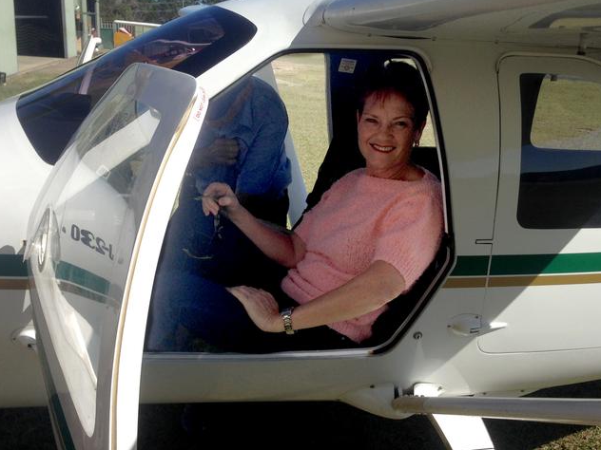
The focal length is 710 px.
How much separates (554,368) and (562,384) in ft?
0.67

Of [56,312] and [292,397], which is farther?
[292,397]

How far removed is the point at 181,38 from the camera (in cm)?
256

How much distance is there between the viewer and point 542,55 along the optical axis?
7.90 ft

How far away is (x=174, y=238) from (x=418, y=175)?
0.87 m

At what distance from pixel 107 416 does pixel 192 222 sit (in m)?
1.25

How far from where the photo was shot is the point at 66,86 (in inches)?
107

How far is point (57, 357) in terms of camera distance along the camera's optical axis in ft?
5.95

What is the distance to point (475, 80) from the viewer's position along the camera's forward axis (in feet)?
7.78

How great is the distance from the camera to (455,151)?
237 centimetres

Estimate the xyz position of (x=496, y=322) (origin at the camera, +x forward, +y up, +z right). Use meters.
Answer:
(2.52, -0.34, 0.69)

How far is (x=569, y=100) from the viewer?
2535mm

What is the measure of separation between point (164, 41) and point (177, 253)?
794mm

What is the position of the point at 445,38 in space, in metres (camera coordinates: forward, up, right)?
(2.34, 0.61, 0.47)

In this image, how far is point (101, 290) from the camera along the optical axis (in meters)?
1.59

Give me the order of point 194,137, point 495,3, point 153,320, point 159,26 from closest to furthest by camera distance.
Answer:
point 194,137 → point 495,3 → point 153,320 → point 159,26

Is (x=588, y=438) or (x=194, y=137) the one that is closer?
(x=194, y=137)

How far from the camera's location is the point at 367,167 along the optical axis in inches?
97.9

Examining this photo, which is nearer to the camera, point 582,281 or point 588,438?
point 582,281

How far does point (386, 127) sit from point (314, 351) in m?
0.81

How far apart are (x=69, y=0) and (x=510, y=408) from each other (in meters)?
28.2

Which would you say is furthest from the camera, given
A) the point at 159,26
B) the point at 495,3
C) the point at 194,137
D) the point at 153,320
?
the point at 159,26

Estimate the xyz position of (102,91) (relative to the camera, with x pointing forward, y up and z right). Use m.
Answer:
(2.61, 0.49, -0.73)
